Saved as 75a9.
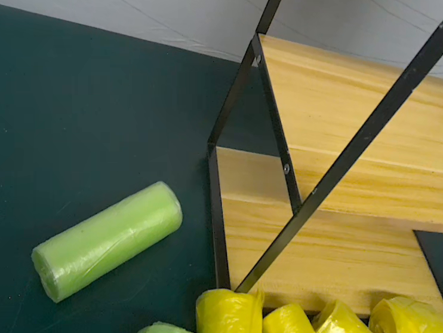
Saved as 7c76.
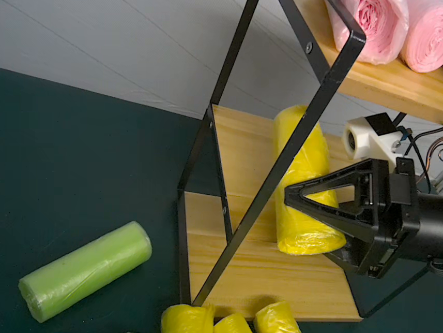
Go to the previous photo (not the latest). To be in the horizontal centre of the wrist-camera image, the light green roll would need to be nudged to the right.
